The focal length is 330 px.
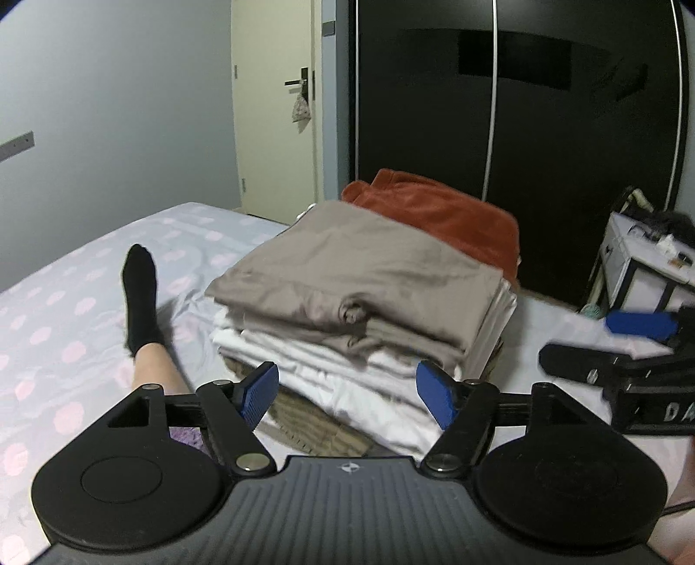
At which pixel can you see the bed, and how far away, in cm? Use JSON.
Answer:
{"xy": [78, 278], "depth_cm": 71.3}

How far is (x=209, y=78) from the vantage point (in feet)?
5.35

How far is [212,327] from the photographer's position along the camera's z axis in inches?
21.63

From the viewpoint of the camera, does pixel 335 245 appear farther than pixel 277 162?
No

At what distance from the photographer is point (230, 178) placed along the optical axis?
2.12 metres

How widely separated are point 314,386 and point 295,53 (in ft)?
6.18

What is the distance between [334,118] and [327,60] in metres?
0.35

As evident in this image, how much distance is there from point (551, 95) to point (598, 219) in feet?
1.89

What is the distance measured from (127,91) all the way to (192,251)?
138.4 cm

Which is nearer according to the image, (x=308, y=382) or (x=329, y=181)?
(x=308, y=382)

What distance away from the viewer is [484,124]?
1.23 m

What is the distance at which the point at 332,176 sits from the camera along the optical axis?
1.80 meters

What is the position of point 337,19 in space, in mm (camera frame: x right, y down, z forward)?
(-63, -1456, 1272)

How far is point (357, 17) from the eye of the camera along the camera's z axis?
4.168ft

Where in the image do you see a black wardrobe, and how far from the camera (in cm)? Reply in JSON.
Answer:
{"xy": [543, 108], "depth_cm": 103.0}

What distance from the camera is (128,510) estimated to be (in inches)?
1.50

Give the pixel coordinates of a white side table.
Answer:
[638, 265]

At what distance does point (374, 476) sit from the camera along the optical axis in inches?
2.23

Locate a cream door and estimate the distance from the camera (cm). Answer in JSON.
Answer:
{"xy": [277, 108], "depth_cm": 172.3}

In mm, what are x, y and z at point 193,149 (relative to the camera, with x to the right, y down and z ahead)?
(-1007, -933, 1785)

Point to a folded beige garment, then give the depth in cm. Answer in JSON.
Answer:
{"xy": [361, 269], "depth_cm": 34.5}

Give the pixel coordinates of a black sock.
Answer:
(138, 295)

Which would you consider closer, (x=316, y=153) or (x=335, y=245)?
(x=335, y=245)
